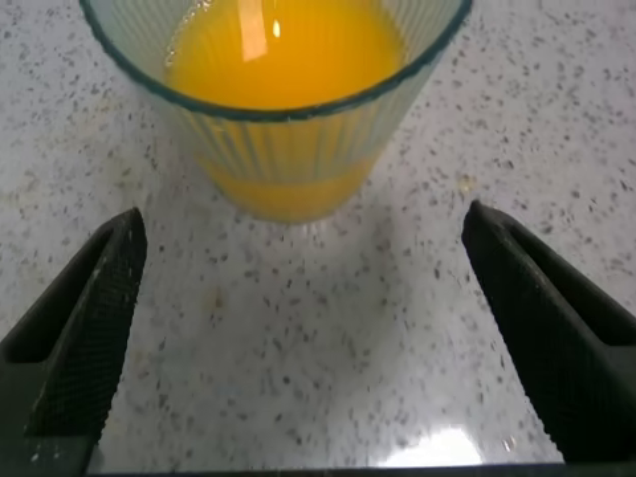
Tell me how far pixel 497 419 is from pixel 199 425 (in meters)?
0.116

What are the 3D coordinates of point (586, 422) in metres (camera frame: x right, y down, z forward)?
(0.048, 0.033, 0.083)

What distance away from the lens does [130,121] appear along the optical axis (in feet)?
0.633

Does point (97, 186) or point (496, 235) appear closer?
point (496, 235)

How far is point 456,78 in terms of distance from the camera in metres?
0.200

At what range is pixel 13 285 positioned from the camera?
17.7cm

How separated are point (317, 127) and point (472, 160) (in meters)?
0.128

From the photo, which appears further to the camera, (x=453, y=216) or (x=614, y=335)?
(x=453, y=216)

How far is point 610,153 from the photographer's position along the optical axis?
19.5 centimetres

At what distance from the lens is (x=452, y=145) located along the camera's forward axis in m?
0.194

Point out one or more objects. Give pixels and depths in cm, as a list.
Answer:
- cup (281, 146): 9.1 cm

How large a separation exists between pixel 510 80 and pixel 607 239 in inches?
3.12

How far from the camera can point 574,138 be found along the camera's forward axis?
7.70 inches

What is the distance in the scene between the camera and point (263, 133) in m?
0.084

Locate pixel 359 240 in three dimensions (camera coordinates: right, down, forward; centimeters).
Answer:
(1.7, 0.1, 18.5)

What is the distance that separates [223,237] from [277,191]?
0.214 feet

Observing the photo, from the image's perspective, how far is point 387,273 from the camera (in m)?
0.182
